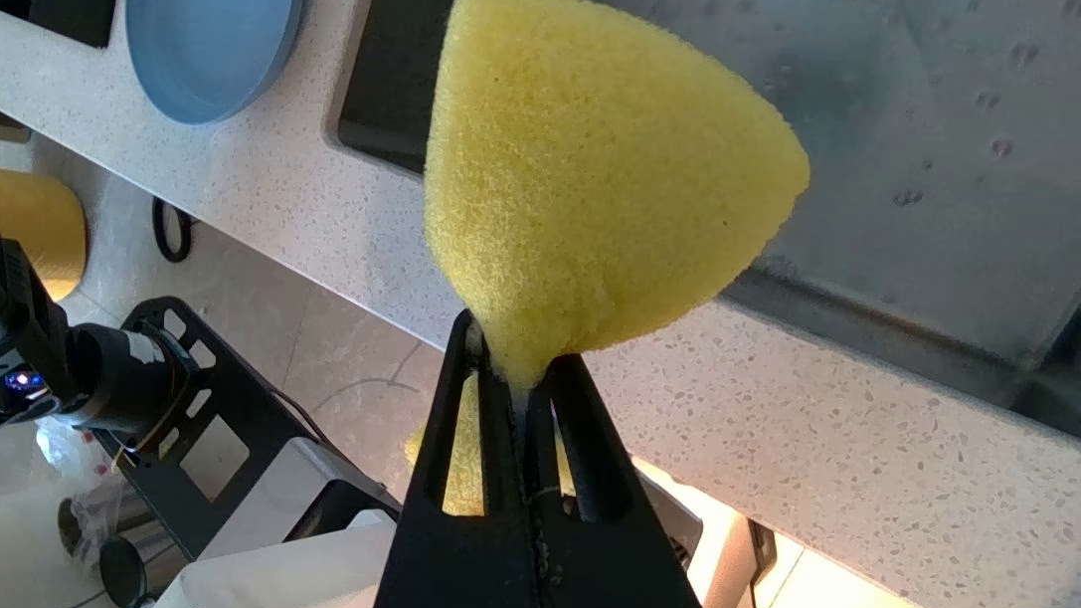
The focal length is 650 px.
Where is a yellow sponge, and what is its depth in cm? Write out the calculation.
Pixel: (619, 161)
Endpoints: (426, 240), (720, 64)
Span in pixels = √((720 - 426)² + (240 - 64)²) = 343 px
Physical span ≈ 4.9 cm
Distance from the camera = focal length · physical span / span in pixels = 650 · 4.9 / 343 = 9.3 cm
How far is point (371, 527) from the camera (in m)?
0.483
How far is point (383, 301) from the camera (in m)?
0.459
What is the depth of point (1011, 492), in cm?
28.4
